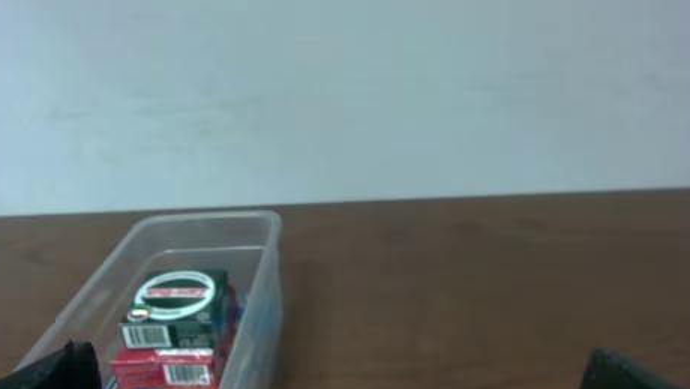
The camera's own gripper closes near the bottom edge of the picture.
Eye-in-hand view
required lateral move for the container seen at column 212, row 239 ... left
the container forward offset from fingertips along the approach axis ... 30.7 centimeters
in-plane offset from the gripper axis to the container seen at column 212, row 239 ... left: 11.4 centimeters, down: 13.4 centimeters
